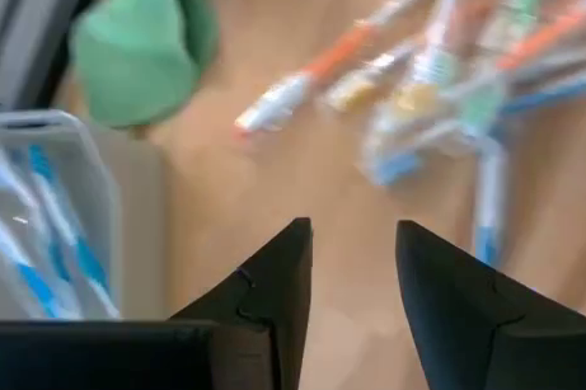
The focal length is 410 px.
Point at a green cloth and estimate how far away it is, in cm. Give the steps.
Location: (144, 37)
Opposite edges: (86, 92), (209, 7)
Size in pixels = sqrt((209 - 86)**2 + (92 - 7)**2) = 150 px
Real size ~ 11.1 cm
Depth = focal length * real size / size in pixels = 410 * 11.1 / 150 = 30.3 cm
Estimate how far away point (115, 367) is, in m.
0.04
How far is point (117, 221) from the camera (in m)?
0.25
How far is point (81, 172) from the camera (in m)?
0.30
